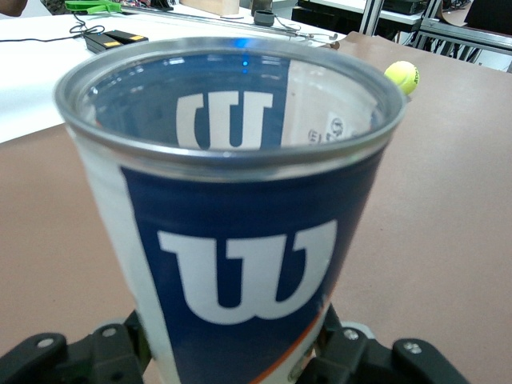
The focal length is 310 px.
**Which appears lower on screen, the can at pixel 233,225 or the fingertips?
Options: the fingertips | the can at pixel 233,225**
the fingertips

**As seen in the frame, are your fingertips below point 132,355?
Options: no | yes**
no

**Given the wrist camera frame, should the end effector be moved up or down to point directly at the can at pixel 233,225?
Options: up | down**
up

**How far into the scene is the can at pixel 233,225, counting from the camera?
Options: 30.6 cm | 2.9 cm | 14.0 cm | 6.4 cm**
6.4 cm

